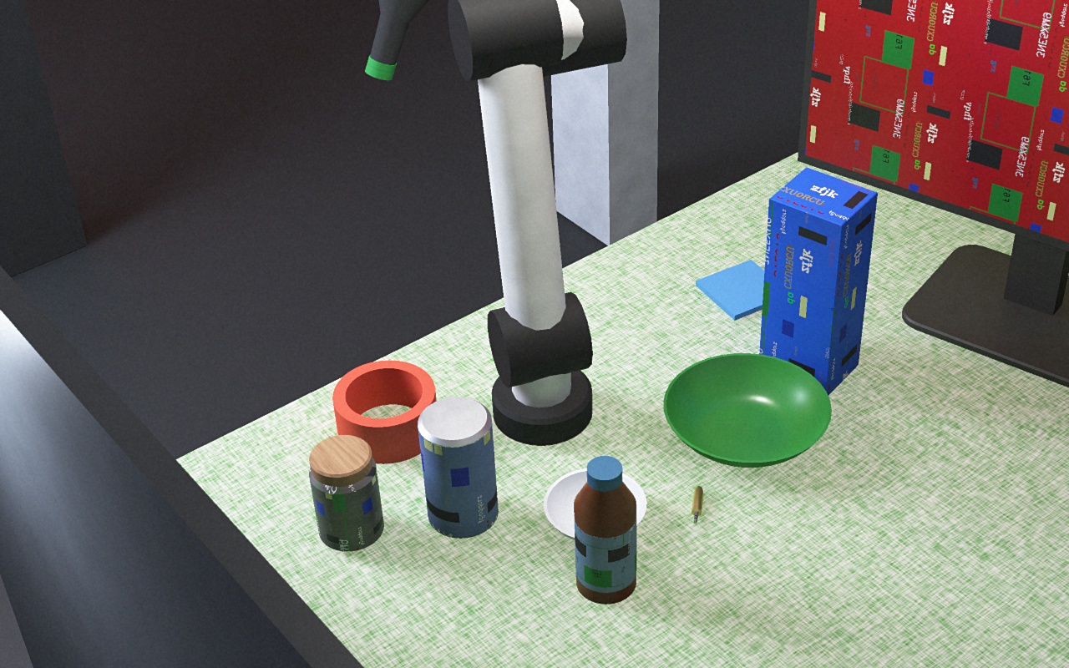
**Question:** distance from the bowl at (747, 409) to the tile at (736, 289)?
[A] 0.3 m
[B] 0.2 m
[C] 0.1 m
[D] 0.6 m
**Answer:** [B] 0.2 m

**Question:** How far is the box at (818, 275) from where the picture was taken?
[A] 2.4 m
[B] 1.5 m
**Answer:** [B] 1.5 m

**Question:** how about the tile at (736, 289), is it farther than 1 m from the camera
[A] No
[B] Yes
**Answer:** [B] Yes

